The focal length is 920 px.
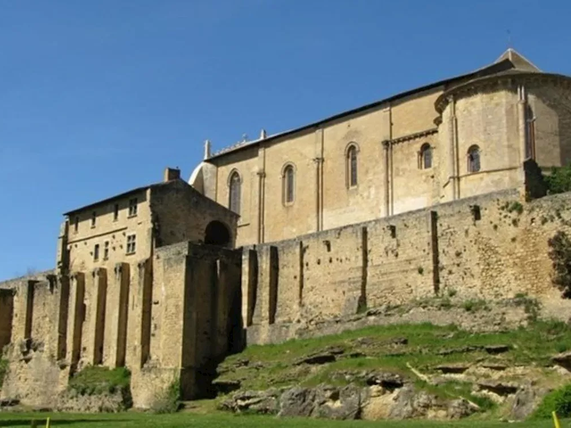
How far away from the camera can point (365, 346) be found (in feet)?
120

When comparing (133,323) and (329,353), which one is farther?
(133,323)

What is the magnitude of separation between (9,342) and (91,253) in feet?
37.3

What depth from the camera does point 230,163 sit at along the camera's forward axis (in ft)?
238

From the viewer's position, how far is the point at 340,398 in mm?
33657

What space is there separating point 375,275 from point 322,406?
8.45 metres

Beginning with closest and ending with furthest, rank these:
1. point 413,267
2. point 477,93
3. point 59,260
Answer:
point 413,267 < point 477,93 < point 59,260

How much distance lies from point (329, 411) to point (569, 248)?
10347mm

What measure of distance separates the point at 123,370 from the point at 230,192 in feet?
83.1

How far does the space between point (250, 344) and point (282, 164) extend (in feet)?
82.0

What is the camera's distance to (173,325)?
4540 cm

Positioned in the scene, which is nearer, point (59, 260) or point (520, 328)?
point (520, 328)

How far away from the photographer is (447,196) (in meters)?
50.4

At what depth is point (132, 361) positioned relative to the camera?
157 feet

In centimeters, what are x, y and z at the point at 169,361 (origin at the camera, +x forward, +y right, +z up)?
(4481, -569, -723)

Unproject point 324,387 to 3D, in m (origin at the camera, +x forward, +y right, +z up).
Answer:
(34.34, 1.45, -6.50)

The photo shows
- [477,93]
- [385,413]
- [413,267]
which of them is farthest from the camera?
[477,93]

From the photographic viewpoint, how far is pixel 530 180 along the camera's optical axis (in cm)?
3544

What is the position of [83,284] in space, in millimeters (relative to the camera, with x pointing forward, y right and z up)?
(55934, -12350, -4331)

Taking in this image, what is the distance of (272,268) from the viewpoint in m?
45.6

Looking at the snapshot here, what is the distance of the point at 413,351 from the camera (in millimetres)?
34439

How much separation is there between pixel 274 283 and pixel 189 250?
4654mm

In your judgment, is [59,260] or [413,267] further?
[59,260]
